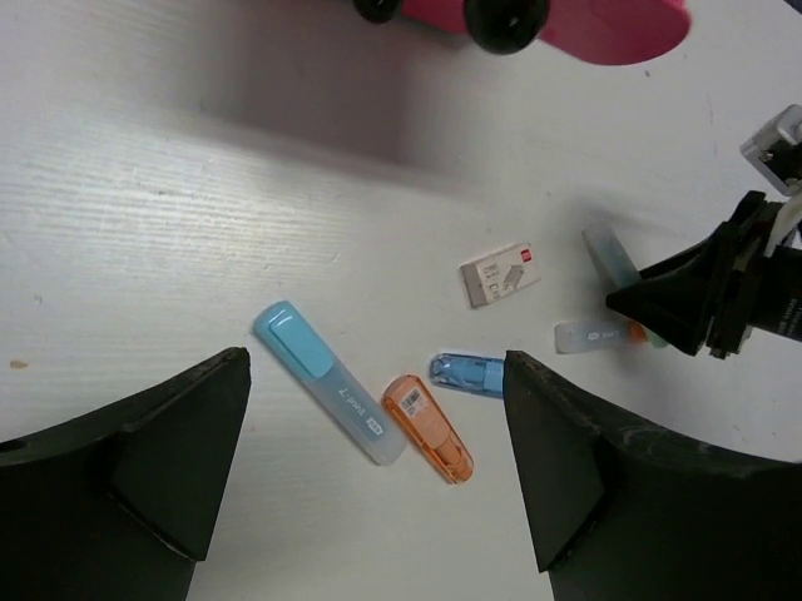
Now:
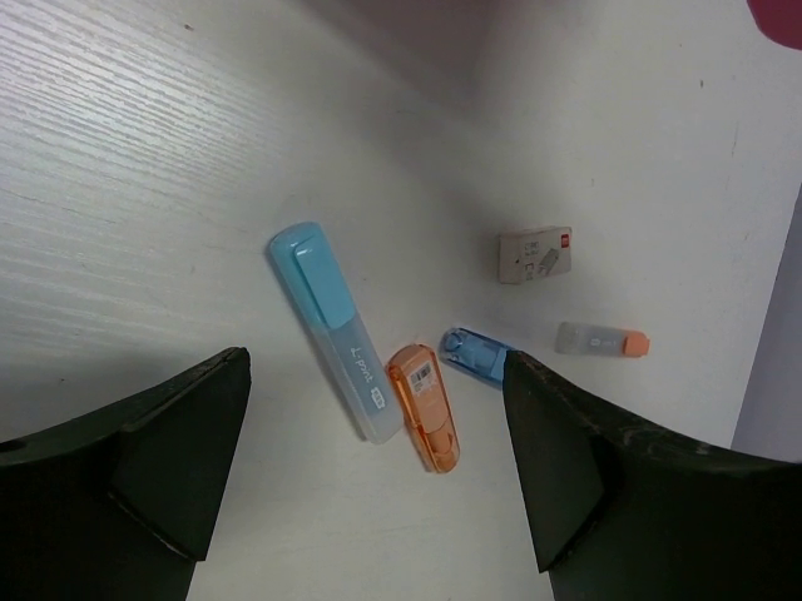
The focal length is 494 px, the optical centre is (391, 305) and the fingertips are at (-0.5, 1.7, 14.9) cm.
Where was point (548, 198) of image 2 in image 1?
[503, 223]
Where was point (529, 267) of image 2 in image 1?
[493, 287]
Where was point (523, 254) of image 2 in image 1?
[484, 278]
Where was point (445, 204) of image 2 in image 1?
[402, 256]
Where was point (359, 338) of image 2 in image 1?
[344, 381]
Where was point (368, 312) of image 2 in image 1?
[351, 358]
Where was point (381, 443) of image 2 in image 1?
[390, 464]
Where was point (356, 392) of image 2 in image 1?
[355, 425]
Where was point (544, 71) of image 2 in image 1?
[469, 123]
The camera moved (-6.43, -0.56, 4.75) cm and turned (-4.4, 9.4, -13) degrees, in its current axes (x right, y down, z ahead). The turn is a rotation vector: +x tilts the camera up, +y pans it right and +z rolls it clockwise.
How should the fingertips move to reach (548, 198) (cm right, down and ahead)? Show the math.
Same point in image 1: (503, 223)
Lens distortion: small
Corrected for the turn = (503, 223) rotated by (4.4, -9.4, 13) degrees = (441, 204)
Disparity in x = 441 - 548 = -107 px
Pixels from centre = 441 - 391 = 50 px
Depth = (focal length × move right - pixels from centre × move ahead) / disparity = (494 × (-6.43) - 50 × 4.75) / (-107) = (-3176.42 - 237.5) / (-107) = -3413.92 / (-107) = 31.9 cm
Right of the camera = (x - centre x) × depth / focal length = (548 - 391) × 31.9 / 494 = 10.1 cm
Down from the camera = (y - centre y) × depth / focal length = (198 - 305) × 31.9 / 494 = -6.9 cm
From the fingertips = (right, down, depth) - fingertips = (10.1, -6.9, 31.9) - (-0.5, 1.7, 14.9) = (10.6, -8.6, 17.0) cm
Is that point where the fingertips would close? no
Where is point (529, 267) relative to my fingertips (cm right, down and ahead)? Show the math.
Same point in image 1: (493, 287)
Lens distortion: small
Corrected for the turn = (493, 287) rotated by (4.4, -9.4, 13) degrees = (417, 264)
Disparity in x = 417 - 529 = -112 px
Pixels from centre = 417 - 391 = 26 px
Depth = (focal length × move right - pixels from centre × move ahead) / disparity = (494 × (-6.43) - 26 × 4.75) / (-112) = (-3176.42 - 123.5) / (-112) = -3299.92 / (-112) = 29.5 cm
Right of the camera = (x - centre x) × depth / focal length = (529 - 391) × 29.5 / 494 = 8.2 cm
Down from the camera = (y - centre y) × depth / focal length = (267 - 305) × 29.5 / 494 = -2.3 cm
From the fingertips = (right, down, depth) - fingertips = (8.2, -2.3, 29.5) - (-0.5, 1.7, 14.9) = (8.7, -4.0, 14.6) cm
Is that point where the fingertips would close? no
